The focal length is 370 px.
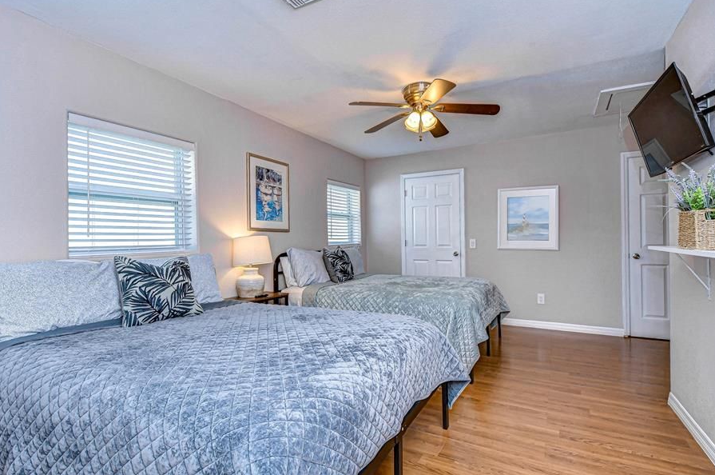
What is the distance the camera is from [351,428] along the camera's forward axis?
1163 millimetres

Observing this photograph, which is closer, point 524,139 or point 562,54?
point 562,54

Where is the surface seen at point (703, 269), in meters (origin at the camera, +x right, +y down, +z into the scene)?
(1.86, 0.17, 1.93)

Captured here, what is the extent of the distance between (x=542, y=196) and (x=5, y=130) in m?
4.96

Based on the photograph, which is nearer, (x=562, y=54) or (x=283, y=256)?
(x=562, y=54)

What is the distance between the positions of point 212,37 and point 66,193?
132 cm

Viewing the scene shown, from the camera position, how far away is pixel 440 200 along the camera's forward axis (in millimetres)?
5298

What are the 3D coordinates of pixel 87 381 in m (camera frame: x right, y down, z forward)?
(-0.92, 0.49, 1.31)

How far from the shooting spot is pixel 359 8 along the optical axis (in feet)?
6.56

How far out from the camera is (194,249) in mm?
3107

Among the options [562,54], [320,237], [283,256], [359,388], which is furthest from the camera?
[320,237]

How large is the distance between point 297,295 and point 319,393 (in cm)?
257

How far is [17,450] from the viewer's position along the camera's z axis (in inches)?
54.2

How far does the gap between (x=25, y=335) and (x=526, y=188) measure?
4.86 metres

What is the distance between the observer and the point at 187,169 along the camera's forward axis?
309cm

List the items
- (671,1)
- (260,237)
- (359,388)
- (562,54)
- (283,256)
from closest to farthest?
1. (359,388)
2. (671,1)
3. (562,54)
4. (260,237)
5. (283,256)

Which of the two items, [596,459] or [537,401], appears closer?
[596,459]

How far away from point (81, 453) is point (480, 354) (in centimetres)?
329

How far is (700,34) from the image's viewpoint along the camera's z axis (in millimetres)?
1848

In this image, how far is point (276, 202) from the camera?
403cm

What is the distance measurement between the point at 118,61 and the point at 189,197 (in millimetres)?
1067

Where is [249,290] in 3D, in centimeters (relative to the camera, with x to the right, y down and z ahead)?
(-96, 47, 336)

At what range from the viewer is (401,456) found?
1.60 m
